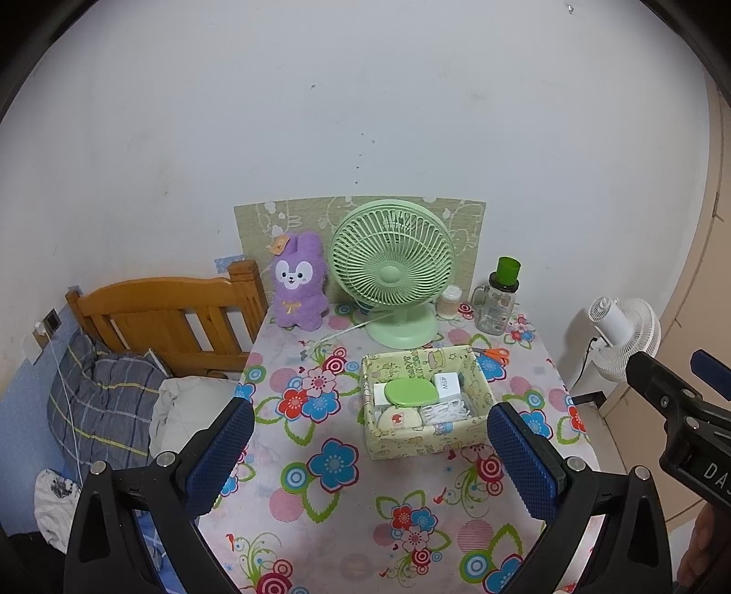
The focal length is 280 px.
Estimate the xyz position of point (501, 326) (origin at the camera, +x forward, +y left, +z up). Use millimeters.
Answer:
(618, -317, -16)

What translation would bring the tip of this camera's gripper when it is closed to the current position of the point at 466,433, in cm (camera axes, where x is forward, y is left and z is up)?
(24.7, -14.6, -13.5)

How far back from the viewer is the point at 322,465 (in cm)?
41.0

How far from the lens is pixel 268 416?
48.1 centimetres

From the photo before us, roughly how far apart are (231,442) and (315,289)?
556 mm

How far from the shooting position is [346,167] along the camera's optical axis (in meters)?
0.536

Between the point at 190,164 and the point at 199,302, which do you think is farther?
the point at 199,302

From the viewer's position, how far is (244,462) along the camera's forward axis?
40.3cm

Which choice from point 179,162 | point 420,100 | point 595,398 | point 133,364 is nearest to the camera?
point 420,100

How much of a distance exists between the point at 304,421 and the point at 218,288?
43.8cm

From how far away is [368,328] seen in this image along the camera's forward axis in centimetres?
65.9

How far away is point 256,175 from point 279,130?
0.377ft

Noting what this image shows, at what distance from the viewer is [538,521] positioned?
0.298m

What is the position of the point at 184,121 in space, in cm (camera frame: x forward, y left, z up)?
(41.5, 42.0, 45.2)

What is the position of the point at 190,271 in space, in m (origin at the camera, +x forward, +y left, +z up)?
(0.675, 0.508, 0.137)

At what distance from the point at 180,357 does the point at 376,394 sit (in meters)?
0.778

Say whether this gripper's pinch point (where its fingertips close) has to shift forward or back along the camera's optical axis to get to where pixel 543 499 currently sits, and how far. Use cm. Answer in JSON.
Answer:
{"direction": "back", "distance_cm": 7.3}

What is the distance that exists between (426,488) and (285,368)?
1.207 feet

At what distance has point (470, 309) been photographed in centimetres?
72.4

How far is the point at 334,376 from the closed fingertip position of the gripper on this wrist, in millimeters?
441

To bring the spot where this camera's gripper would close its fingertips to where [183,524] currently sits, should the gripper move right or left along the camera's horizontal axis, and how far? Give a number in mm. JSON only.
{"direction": "left", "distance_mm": 44}

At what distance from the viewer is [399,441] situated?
0.359 meters

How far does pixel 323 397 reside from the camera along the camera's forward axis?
51.8cm

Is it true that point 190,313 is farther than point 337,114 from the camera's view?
Yes

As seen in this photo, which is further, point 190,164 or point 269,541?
point 190,164

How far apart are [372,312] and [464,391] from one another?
30.6cm

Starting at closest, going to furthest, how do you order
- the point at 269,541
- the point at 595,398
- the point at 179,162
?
the point at 269,541, the point at 179,162, the point at 595,398
